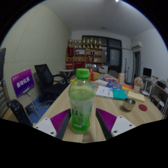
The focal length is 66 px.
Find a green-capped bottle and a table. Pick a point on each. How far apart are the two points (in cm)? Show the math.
Green-capped bottle: at (82, 103), depth ≈ 14.1 cm
Table: at (56, 105), depth ≈ 33.9 cm
Gap across the image ≈ 17.5 cm
Depth gap = 33.9 - 14.1 = 19.8 cm
Straight-line distance = √(gap across the image² + depth gap²) = √(17.5² + 19.8²) = 26.4 cm
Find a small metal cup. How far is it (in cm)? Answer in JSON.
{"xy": [129, 104], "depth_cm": 26.6}
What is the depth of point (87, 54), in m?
2.661
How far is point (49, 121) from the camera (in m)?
0.083
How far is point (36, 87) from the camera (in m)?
1.300
